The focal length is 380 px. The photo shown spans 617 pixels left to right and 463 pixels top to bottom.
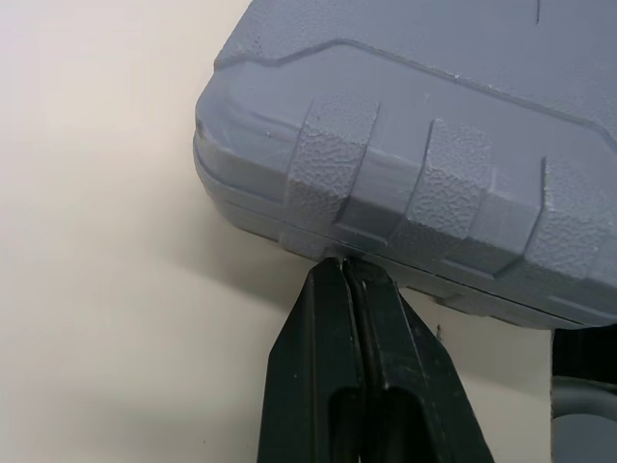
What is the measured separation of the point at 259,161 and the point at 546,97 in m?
0.057

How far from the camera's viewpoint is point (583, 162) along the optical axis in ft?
0.227

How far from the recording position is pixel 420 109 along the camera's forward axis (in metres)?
0.068

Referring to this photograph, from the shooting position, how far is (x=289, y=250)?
0.099 meters

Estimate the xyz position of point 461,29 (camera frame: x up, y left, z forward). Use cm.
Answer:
(4.2, -3.1, 7.9)

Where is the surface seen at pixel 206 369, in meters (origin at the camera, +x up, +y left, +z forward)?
(-0.034, 0.026, 0.094)

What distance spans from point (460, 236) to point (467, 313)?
4.5cm

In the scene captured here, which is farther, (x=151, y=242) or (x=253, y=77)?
(x=151, y=242)

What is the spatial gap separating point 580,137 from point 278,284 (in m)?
0.073

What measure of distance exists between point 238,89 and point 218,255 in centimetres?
4.8

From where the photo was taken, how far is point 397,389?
5.4cm

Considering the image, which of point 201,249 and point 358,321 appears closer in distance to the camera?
point 358,321

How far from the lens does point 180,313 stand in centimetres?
9.6

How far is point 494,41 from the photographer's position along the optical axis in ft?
0.260

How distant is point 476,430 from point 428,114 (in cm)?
5.1

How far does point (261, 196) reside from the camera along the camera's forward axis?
0.074m

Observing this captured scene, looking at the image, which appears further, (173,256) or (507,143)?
(173,256)

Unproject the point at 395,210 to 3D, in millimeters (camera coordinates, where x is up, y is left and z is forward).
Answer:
(3, -15, 65)

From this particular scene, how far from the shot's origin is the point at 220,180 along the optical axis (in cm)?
7.5

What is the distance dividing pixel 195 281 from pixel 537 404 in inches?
3.89

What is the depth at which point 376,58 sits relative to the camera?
7.2 centimetres
